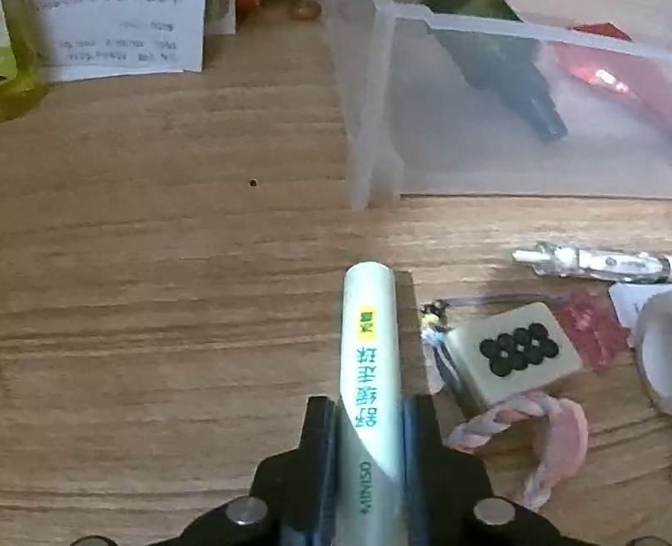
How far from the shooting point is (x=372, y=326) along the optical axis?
0.134m

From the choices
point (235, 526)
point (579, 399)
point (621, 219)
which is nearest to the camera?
point (235, 526)

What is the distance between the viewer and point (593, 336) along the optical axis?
6.15 inches

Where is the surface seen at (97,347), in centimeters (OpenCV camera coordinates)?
(-7.3, 2.2, 14.6)

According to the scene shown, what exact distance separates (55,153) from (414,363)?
0.178m

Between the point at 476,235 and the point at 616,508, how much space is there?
10.6 centimetres

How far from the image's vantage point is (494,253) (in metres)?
0.177

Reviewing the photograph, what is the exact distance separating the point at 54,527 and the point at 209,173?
13.8cm

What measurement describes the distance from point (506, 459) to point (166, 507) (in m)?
0.092

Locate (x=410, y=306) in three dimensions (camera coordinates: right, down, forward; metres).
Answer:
(0.023, 0.011, 0.161)

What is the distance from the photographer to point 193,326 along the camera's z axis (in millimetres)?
153

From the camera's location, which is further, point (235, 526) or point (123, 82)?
point (123, 82)

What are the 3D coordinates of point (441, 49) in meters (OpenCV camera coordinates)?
(0.029, -0.064, 0.136)

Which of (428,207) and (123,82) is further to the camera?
(123,82)

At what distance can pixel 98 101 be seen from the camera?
0.751 feet

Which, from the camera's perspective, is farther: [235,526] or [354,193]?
[354,193]

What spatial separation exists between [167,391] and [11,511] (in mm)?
60

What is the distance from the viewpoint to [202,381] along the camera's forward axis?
0.464 ft

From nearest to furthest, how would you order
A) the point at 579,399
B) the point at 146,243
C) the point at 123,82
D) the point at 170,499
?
the point at 170,499 → the point at 579,399 → the point at 146,243 → the point at 123,82

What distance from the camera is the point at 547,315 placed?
0.141 metres

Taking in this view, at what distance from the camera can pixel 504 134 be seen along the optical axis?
167 mm

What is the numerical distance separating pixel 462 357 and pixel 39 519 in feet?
0.407

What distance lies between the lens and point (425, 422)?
101 millimetres
